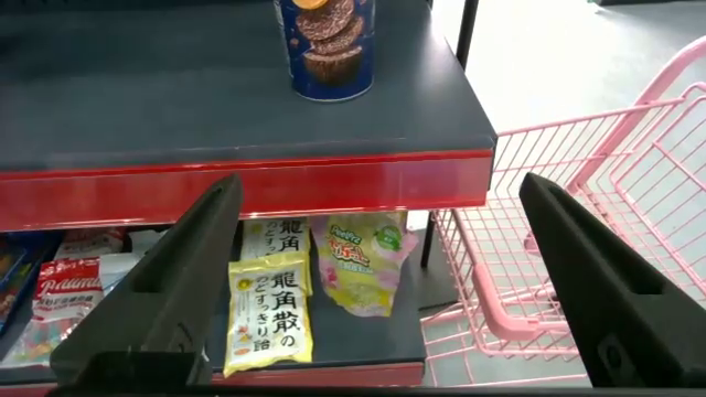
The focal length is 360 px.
### What's the distance from my viewpoint to the spot at <145, 135>?
About 26.4 centimeters

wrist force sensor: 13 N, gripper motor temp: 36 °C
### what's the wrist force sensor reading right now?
13 N

### Find the depth of the spot at <300, 175>.
About 25.4 centimeters

### Tell me whether the blue can seen at <327, 50> is closer to the camera than the spot at <67, 99>. True or false?
True

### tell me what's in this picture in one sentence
a gripper's two black fingers are in front of dark store shelves with red edges, holding bagged snacks or candy and a round container, with a pink wire cart off to the right.

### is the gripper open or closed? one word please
open

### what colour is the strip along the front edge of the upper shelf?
bright red

